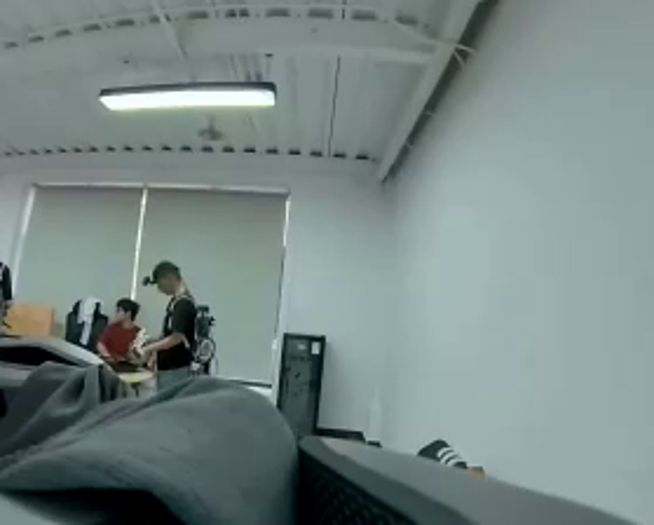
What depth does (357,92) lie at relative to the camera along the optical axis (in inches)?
98.58

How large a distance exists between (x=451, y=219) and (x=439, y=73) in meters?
0.856

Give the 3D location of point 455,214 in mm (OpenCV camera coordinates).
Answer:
(728, -270, 1939)

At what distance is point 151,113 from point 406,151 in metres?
2.383

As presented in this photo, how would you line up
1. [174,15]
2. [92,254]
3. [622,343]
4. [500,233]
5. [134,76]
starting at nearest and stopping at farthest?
[622,343]
[500,233]
[174,15]
[134,76]
[92,254]

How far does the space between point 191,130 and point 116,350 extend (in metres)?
2.232

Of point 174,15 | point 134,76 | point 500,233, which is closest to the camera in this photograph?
point 500,233

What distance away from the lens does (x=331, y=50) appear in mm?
1760

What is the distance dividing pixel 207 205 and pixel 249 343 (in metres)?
1.582

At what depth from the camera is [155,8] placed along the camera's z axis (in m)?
1.523

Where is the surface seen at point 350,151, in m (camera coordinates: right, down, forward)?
(0.245, -1.129, 3.493)

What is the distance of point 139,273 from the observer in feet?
11.875

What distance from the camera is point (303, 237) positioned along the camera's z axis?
11.863 ft

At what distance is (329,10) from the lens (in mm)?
1698

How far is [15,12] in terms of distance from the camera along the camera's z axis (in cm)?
141.7

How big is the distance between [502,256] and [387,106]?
178.1 cm

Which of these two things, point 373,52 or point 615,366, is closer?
point 615,366

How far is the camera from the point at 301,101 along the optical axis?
2662mm

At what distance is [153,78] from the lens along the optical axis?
2326mm

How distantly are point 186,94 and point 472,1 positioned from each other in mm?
1625

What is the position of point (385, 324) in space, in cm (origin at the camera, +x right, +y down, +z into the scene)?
(58.2, 61.1, 344.8)

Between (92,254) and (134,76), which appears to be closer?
(134,76)

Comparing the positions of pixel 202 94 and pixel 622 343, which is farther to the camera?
pixel 202 94
